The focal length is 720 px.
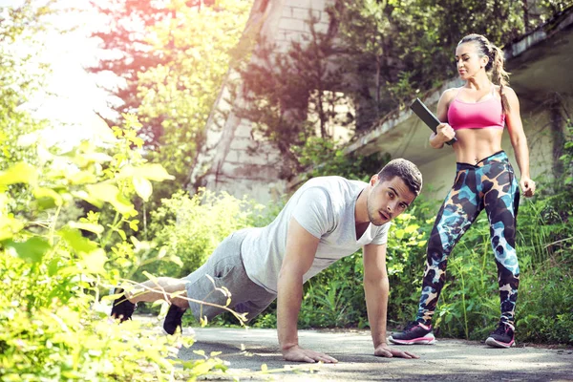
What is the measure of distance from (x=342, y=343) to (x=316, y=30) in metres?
10.6

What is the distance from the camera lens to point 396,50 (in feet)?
41.8

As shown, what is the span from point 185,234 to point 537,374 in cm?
808

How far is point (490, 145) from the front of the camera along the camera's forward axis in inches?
180

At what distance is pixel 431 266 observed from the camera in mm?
4465

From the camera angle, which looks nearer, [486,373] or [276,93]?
[486,373]

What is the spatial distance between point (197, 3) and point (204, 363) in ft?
82.7

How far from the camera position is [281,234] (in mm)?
3814

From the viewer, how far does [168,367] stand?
83.9 inches

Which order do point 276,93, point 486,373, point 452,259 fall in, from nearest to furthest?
point 486,373 → point 452,259 → point 276,93

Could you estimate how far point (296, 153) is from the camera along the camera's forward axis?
13805mm

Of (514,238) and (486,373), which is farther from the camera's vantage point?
(514,238)

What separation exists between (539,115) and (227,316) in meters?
4.15

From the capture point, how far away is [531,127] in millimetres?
8086

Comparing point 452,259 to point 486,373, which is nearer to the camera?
point 486,373

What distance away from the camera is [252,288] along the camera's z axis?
166 inches

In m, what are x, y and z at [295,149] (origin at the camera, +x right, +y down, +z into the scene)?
(0.15, -0.70, 12.20)

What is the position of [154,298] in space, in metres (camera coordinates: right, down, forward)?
(-0.78, 0.64, 4.26)

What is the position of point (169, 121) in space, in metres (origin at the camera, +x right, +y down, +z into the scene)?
(-3.42, -2.02, 21.02)

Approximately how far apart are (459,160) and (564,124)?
11.5 feet

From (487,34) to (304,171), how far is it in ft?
14.8

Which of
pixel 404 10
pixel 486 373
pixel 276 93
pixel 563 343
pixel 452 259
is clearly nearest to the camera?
pixel 486 373

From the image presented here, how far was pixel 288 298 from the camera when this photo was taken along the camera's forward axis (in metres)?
3.30
